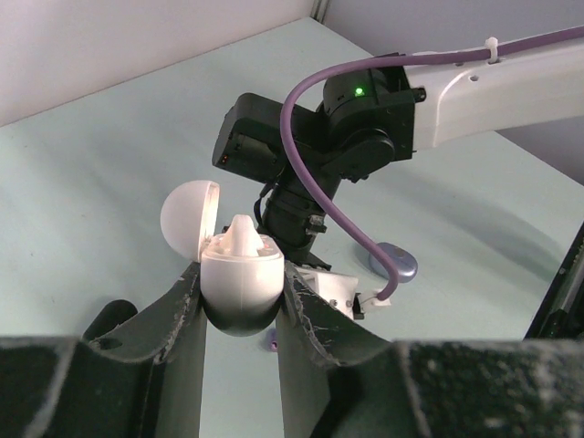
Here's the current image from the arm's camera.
<question>Is the breadth of the lid at column 188, row 212 smaller than 3 cm? Return a boolean.</question>
<answer>True</answer>
